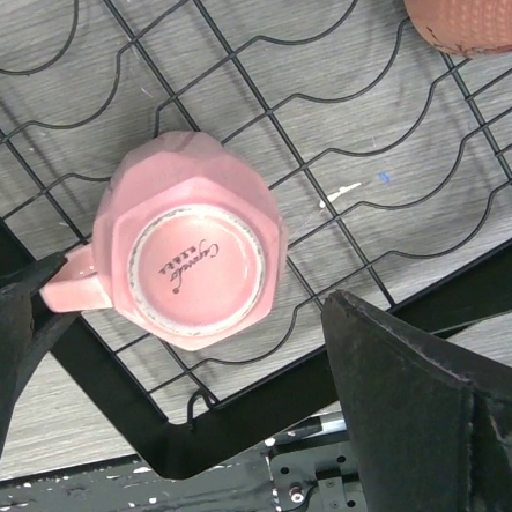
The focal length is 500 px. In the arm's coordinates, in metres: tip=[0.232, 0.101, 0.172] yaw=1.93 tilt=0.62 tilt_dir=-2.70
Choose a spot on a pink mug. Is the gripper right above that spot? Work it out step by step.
Pink mug: at (179, 262)
Spot straight below the gripper: (180, 277)
Error right in the image ≈ 0.000 m
Error up in the image ≈ 0.005 m
Image right, in the arm's axes = (cos(yaw), sin(yaw)) = (cos(1.93), sin(1.93)) = (-0.352, 0.936)
Image up, in the arm's axes = (-sin(yaw), cos(yaw)) = (-0.936, -0.352)
Move = error right × image right + error up × image up = 0.000 × (-0.352, 0.936) + 0.005 × (-0.936, -0.352) = (-0.005, -0.002) m
Goal = tip + move = (0.232, 0.101) + (-0.005, -0.002) = (0.227, 0.099) m
Distance to move = √((-0.005)² + (-0.002)²) = 0.005 m
Lined up (within 0.02 m)? 0.005 < 0.02, so yes
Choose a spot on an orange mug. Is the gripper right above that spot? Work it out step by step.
Orange mug: at (489, 4)
Spot straight below the gripper: (180, 277)
Error right in the image ≈ 0.117 m
Error up in the image ≈ 0.096 m
Image right, in the arm's axes = (cos(yaw), sin(yaw)) = (cos(1.93), sin(1.93)) = (-0.352, 0.936)
Image up, in the arm's axes = (-sin(yaw), cos(yaw)) = (-0.936, -0.352)
Move = error right × image right + error up × image up = 0.117 × (-0.352, 0.936) + 0.096 × (-0.936, -0.352) = (-0.131, 0.076) m
Goal = tip + move = (0.232, 0.101) + (-0.131, 0.076) = (0.101, 0.177) m
Distance to move = √((-0.131)² + 0.076²) = 0.151 m
Lined up (within 0.02 m)? 0.151 ≥ 0.02, so no
